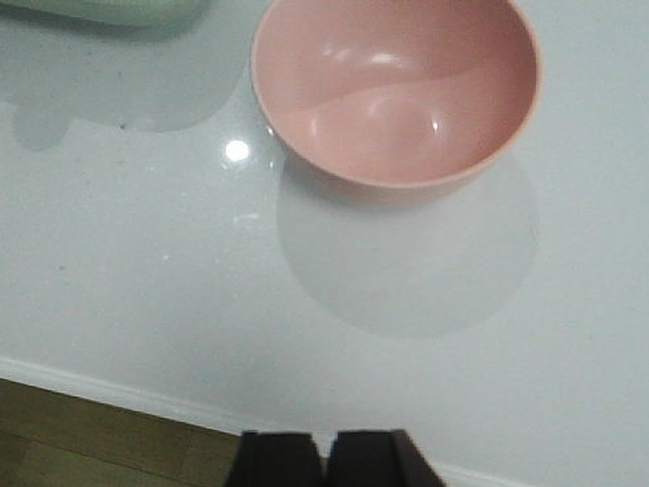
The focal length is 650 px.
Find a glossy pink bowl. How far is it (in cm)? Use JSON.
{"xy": [398, 96], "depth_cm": 35.5}
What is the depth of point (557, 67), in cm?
38.2
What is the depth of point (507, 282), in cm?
33.0
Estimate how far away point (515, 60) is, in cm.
31.1
